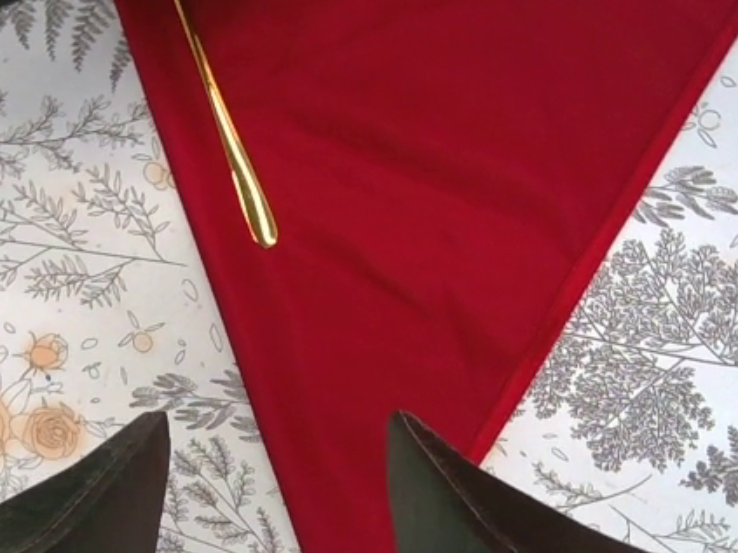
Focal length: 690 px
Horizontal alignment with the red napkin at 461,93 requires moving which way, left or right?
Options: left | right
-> right
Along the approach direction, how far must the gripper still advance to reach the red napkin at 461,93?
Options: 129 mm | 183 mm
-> 183 mm
